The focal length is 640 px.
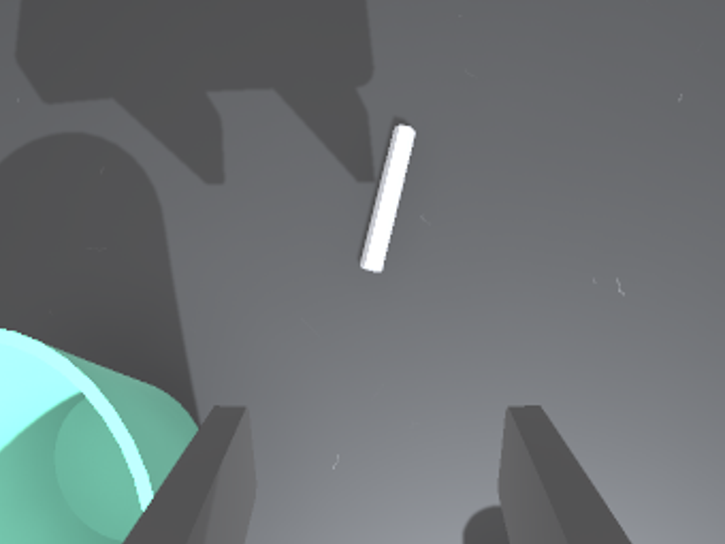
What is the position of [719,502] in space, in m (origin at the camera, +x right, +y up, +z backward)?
(0.121, -0.078, -0.183)

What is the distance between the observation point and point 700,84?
0.668ft

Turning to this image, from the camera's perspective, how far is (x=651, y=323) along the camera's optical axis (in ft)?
0.631

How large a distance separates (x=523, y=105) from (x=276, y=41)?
0.087 meters

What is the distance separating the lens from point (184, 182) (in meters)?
0.202

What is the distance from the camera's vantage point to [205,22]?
0.211 m

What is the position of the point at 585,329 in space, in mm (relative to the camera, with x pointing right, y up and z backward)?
(70, -18, -193)

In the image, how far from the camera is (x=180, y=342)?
0.640 ft

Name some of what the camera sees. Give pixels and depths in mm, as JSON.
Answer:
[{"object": "cup", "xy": [7, 489], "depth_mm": 161}]

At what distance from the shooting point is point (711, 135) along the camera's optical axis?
20.1 cm

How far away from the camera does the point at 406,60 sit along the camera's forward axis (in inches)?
8.13

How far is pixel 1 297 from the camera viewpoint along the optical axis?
0.651ft
